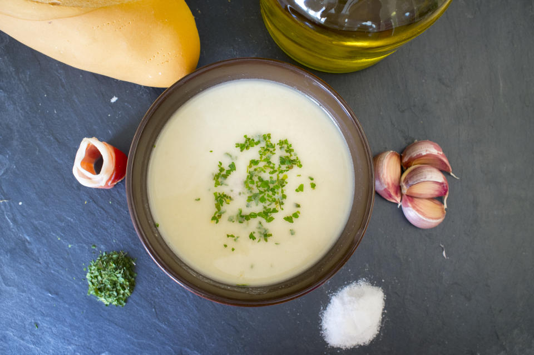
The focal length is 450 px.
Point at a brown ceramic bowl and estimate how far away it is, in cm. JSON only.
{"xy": [188, 93], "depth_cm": 26.3}
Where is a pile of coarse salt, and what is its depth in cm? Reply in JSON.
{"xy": [353, 315], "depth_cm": 30.0}
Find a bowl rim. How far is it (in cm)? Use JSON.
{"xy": [145, 237], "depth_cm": 25.1}
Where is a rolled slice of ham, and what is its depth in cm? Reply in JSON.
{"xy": [108, 164], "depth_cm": 27.6}
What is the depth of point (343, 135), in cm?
26.7
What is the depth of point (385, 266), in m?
0.300
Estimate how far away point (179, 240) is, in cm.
26.0
